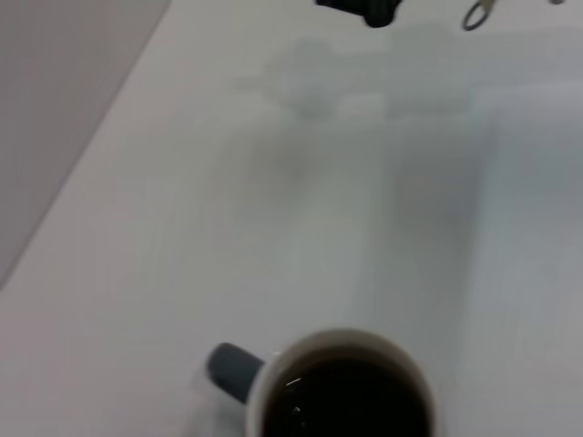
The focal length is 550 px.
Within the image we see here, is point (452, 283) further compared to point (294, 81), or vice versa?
point (294, 81)

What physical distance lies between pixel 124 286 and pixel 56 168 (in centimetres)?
10.7

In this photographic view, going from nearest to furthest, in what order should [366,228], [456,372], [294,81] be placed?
[456,372]
[366,228]
[294,81]

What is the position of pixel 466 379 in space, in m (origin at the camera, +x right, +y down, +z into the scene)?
(0.098, 0.086, 0.303)

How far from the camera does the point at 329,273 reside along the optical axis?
1.139 ft

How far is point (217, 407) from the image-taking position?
1.020 ft

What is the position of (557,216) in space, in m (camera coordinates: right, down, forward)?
(0.170, -0.003, 0.350)

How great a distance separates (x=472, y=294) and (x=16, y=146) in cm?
30.1

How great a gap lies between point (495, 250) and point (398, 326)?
0.078m

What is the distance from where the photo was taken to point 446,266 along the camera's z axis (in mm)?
341

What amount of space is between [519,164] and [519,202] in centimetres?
3.1

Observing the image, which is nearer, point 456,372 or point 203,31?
point 456,372

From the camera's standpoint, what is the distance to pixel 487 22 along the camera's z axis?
0.451m

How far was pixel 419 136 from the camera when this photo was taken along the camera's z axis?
397 millimetres

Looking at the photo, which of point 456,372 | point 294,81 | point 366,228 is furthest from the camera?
point 294,81

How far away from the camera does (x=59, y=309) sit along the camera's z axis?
35.7 cm

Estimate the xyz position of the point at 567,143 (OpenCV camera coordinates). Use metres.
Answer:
(0.190, -0.052, 0.379)

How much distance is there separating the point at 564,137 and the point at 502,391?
185 millimetres

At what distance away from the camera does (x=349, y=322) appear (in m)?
0.328

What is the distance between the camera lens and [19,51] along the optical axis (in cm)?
35.2

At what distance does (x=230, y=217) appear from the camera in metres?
0.379

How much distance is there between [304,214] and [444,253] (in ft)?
0.305
